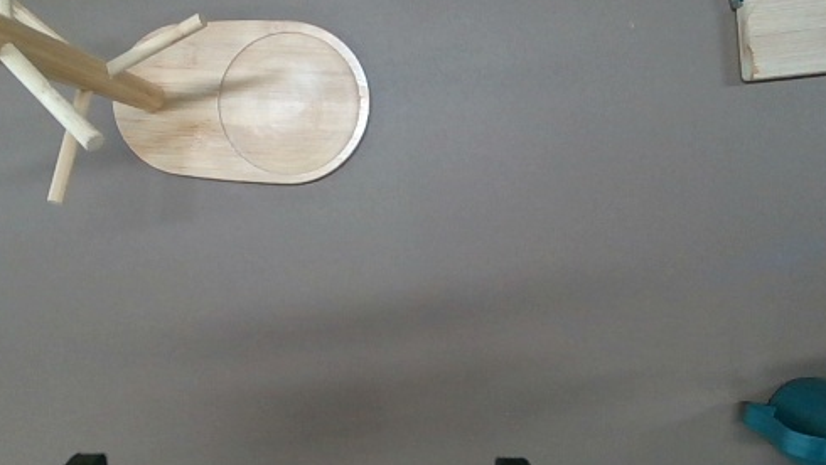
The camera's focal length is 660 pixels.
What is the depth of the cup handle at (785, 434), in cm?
50.4
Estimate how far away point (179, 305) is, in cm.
57.6
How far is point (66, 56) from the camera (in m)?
0.385
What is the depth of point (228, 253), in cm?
57.2
